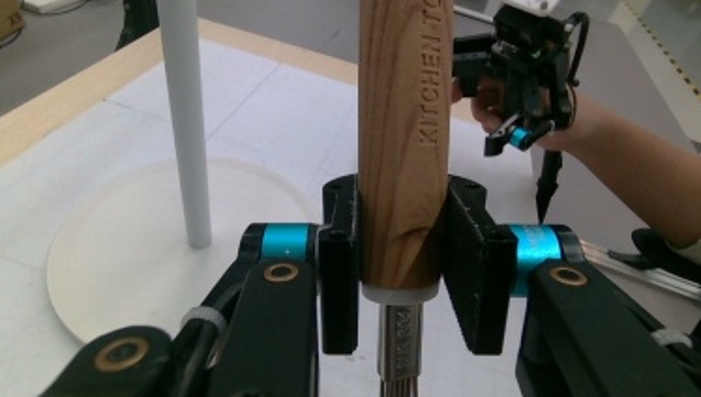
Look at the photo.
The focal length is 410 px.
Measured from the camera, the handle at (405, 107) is 8 centimetres away.
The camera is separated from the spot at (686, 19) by 386 centimetres.
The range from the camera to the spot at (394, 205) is 8 centimetres.
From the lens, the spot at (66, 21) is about 174 centimetres away.
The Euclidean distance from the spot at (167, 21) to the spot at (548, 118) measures 29 centimetres.
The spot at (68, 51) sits 159 centimetres from the camera.
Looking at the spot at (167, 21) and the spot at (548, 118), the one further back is the spot at (548, 118).
